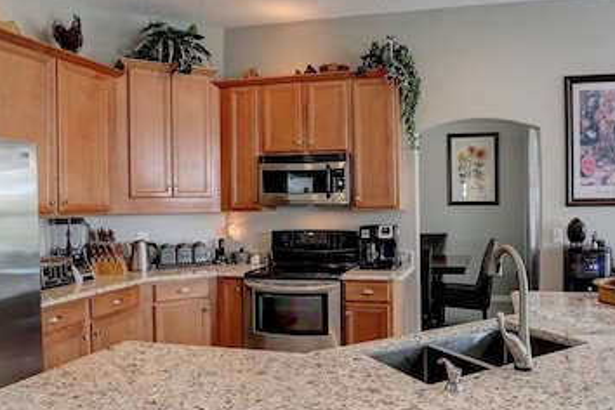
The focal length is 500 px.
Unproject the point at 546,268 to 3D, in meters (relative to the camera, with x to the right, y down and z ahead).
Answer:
(1.92, 0.51, 3.79)

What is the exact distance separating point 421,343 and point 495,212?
4739 millimetres

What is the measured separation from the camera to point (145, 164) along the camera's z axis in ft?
13.2

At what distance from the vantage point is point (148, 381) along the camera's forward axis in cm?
149

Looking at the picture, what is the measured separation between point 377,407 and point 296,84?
3.26 metres

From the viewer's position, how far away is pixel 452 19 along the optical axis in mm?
3987

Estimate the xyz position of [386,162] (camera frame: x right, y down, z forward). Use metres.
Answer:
(0.64, -0.33, 3.90)

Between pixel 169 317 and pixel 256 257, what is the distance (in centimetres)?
88

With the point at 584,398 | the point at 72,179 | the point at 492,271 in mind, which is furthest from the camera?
the point at 72,179

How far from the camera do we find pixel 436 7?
399 cm

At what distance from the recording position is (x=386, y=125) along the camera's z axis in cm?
388

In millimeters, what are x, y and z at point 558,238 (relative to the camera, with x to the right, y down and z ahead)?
(1996, 270, 3734)

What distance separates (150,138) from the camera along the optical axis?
4044 millimetres

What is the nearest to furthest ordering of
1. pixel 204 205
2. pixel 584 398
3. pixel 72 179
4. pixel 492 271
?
pixel 584 398
pixel 492 271
pixel 72 179
pixel 204 205

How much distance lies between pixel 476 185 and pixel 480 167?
223 mm

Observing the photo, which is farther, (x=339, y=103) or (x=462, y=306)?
(x=462, y=306)

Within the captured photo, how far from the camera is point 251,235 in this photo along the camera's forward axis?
4.55 m

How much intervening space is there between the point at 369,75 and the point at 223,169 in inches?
57.0

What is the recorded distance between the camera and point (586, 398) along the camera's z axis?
3.85 ft

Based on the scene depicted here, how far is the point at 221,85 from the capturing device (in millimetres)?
4314

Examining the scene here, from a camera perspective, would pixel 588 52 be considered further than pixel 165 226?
No

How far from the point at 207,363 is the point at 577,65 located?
357 cm

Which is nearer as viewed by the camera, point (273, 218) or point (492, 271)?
point (492, 271)
